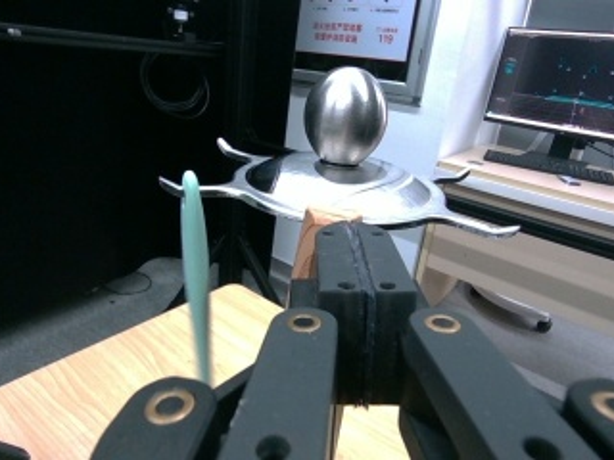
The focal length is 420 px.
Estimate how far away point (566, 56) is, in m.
1.461
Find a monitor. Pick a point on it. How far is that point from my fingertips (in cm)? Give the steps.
Where the fingertips would meet: pixel (346, 261), depth ~ 11.2 cm
Monitor: pixel (588, 85), depth ~ 144.3 cm
Forward = object depth - fingertip depth = 144.3 - 11.2 = 133.1 cm
Right of the fingertips ~ 95.3 cm
Down from the fingertips ~ -51.9 cm
Straight-line distance = sqrt(forward**2 + right**2 + down**2) = sqrt(133.1**2 + 95.3**2 + (-51.9)**2) = 171.7 cm
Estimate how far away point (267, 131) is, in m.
1.520
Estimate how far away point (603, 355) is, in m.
1.684
